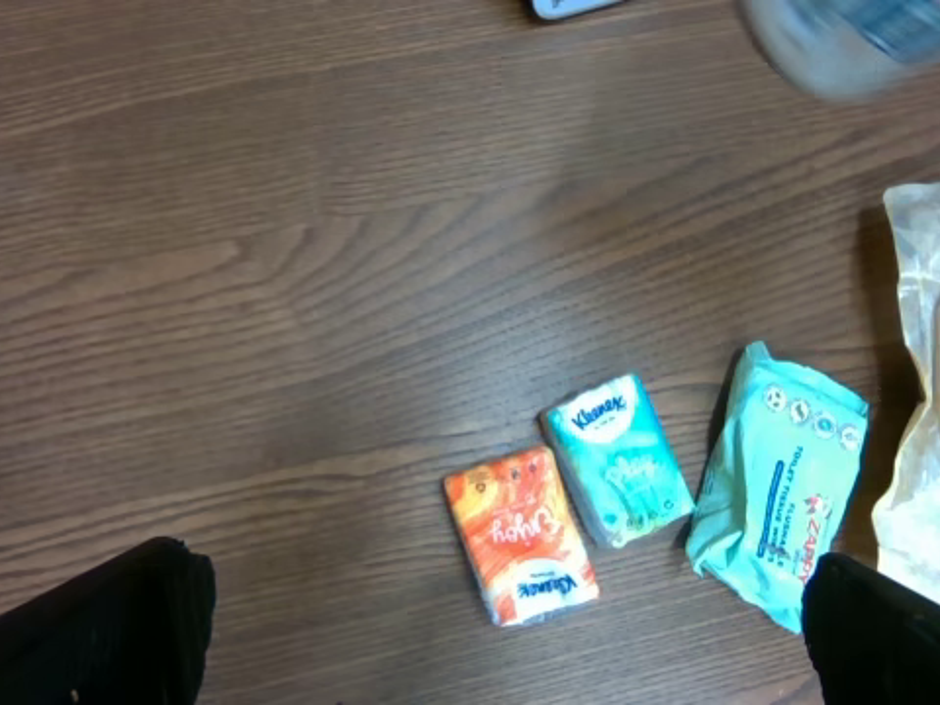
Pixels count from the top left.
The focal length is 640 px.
After mirroring the image left-to-right, would the orange tissue pack at <508, 496> sit to the right or left of the teal wipes pack at <782, 469>?
Answer: Right.
To drag the orange tissue pack at <508, 496> away from the teal wipes pack at <782, 469>, should I pull it leftward in the picture?
Answer: Yes.
